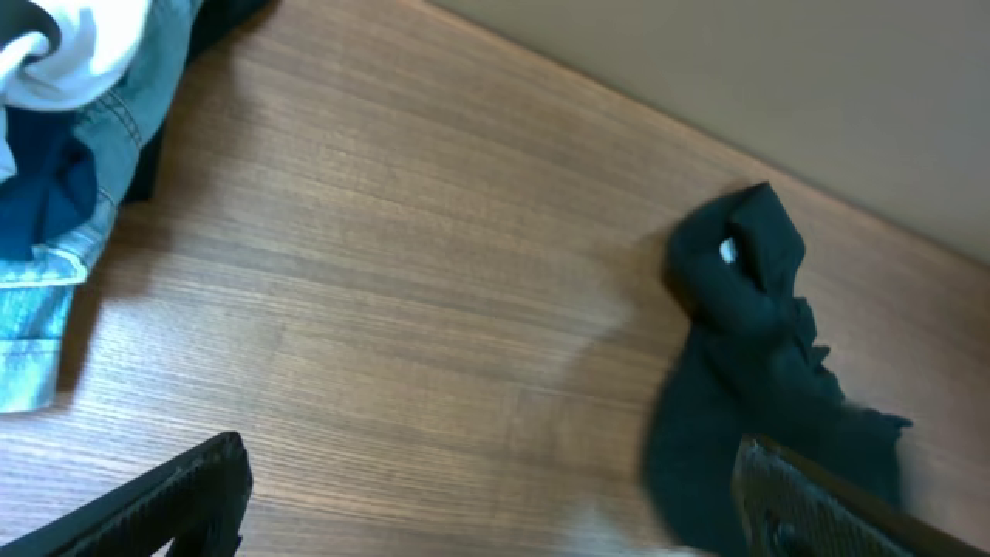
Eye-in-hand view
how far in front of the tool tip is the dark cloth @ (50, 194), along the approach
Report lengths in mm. 142 mm.
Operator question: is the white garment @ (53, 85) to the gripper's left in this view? Yes.
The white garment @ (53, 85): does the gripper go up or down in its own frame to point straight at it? Up.
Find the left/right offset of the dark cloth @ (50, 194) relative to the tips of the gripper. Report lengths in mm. 196 mm to the left.
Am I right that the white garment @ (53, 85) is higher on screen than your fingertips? Yes.
